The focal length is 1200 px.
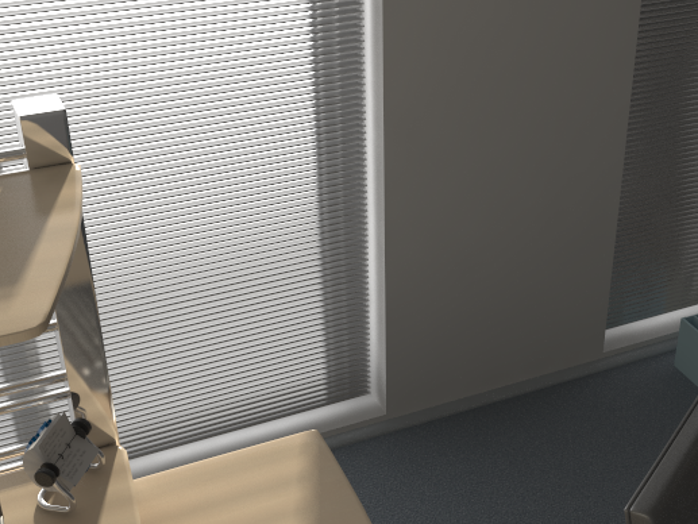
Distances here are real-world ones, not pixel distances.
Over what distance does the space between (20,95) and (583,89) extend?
1.53 metres

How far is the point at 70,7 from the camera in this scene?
2.83 m

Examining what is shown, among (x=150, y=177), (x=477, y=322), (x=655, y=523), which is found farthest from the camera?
(x=477, y=322)

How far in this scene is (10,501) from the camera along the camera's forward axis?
2175mm

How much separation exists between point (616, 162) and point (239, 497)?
176 cm

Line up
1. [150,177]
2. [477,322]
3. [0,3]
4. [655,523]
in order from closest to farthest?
[655,523]
[0,3]
[150,177]
[477,322]

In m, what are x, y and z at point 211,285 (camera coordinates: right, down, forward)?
(-0.37, 0.07, 3.34)

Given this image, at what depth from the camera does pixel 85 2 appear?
2.85m

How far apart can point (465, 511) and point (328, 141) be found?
112cm

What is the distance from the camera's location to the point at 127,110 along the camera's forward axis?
3.02m

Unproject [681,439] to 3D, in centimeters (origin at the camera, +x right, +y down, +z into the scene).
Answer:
(57, 31, 202)

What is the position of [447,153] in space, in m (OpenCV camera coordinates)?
(0.28, -0.30, 3.35)

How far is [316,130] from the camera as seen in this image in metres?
3.24

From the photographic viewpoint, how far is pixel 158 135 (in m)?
3.08

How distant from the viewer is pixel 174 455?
3.58 meters

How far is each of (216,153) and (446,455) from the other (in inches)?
46.2

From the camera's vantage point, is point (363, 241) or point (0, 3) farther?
point (363, 241)

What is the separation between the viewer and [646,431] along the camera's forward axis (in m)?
3.68

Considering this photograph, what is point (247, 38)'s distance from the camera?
3.04 m

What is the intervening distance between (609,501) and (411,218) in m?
1.00

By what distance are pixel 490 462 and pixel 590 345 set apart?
2.01 ft

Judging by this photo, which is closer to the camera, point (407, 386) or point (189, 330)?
point (189, 330)

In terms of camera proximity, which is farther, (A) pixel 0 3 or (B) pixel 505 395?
(B) pixel 505 395
